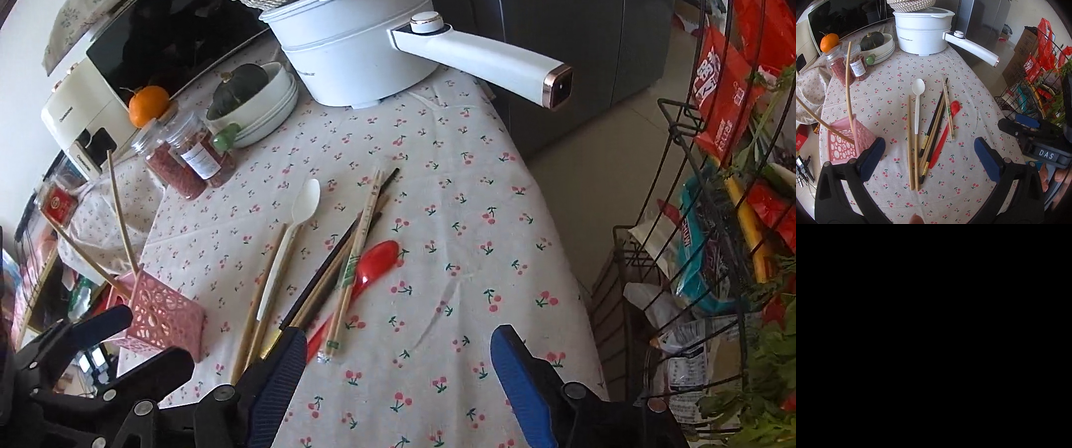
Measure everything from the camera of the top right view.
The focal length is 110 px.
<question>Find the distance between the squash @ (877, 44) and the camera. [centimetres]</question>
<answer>30.1 centimetres</answer>
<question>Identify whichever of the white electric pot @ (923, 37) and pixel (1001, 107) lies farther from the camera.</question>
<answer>pixel (1001, 107)</answer>
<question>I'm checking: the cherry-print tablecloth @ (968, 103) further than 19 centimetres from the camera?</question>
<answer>yes</answer>
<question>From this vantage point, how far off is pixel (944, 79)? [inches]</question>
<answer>12.6 inches</answer>
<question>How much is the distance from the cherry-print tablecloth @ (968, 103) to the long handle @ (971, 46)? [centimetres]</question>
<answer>18.8 centimetres</answer>
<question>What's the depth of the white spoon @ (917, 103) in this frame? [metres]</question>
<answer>0.277 metres</answer>
